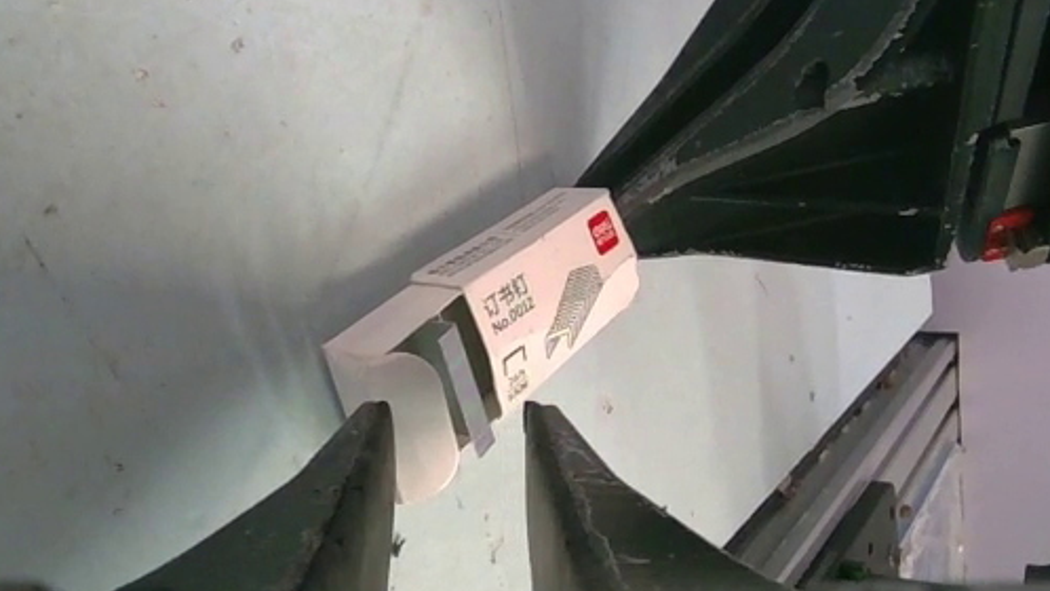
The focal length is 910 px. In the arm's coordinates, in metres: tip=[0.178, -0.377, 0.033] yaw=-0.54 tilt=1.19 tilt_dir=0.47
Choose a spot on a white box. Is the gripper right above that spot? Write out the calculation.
White box: at (502, 309)
Spot straight below the gripper: (339, 417)
Gap right in the picture ≈ 0.024 m
Gap up in the picture ≈ 0.020 m
Picture right, in the arm's axes = (cos(yaw), sin(yaw)) = (cos(-0.54), sin(-0.54)) = (0.858, -0.514)
Picture up, in the arm's axes = (-sin(yaw), cos(yaw)) = (0.514, 0.858)
Move = gap right * picture right + gap up * picture up = 0.024 * (0.858, -0.514) + 0.020 * (0.514, 0.858) = (0.031, 0.005) m
New position = tip + move = (0.178, -0.377) + (0.031, 0.005) = (0.209, -0.372) m
Length of the move = sqrt(0.031^2 + 0.005^2) = 0.031 m
Lined up (within 0.02 m)? 0.031 >= 0.02, so no
